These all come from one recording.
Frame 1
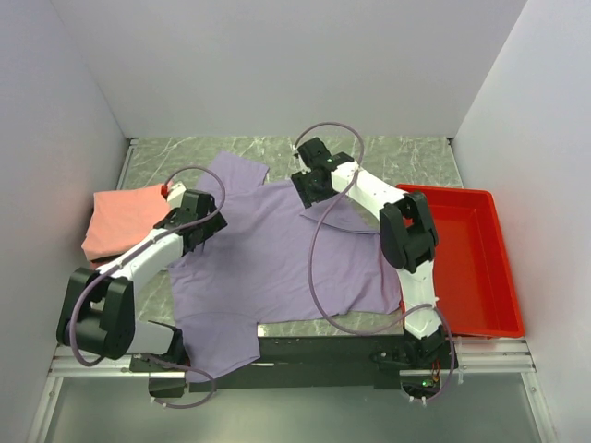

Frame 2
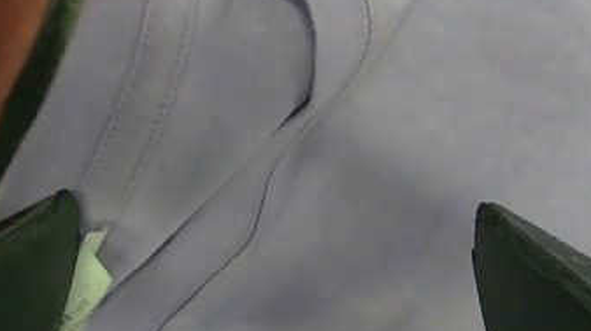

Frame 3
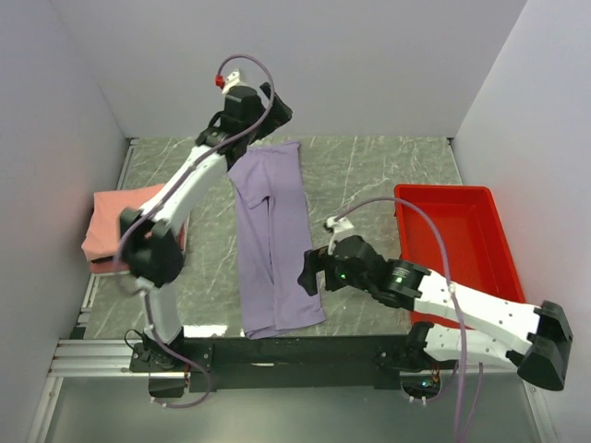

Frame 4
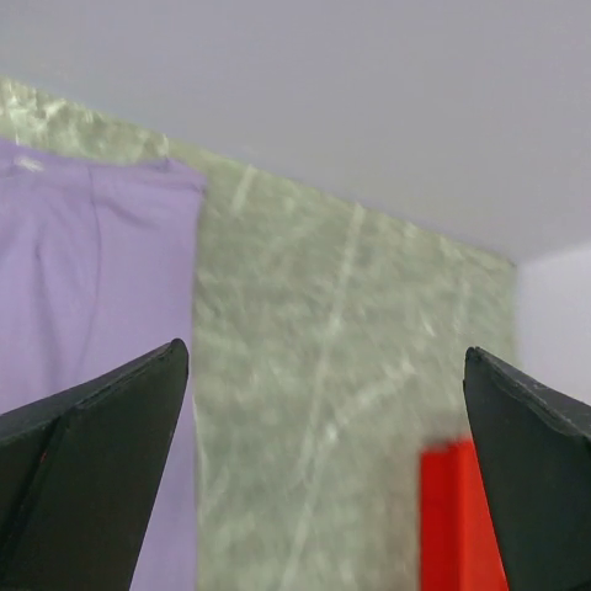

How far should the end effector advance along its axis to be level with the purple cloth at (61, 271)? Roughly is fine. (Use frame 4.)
17 cm
